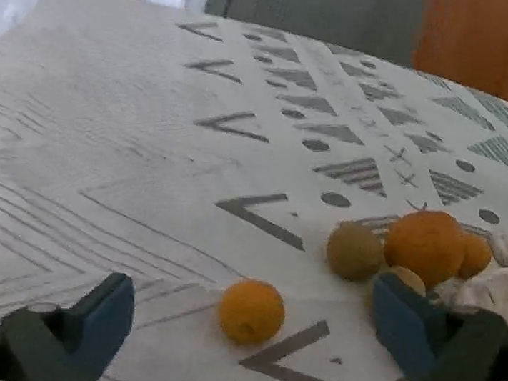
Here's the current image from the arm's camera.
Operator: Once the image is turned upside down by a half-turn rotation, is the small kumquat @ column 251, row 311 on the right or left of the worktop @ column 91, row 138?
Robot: Left
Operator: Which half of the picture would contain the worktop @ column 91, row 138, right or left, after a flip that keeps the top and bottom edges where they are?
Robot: Right
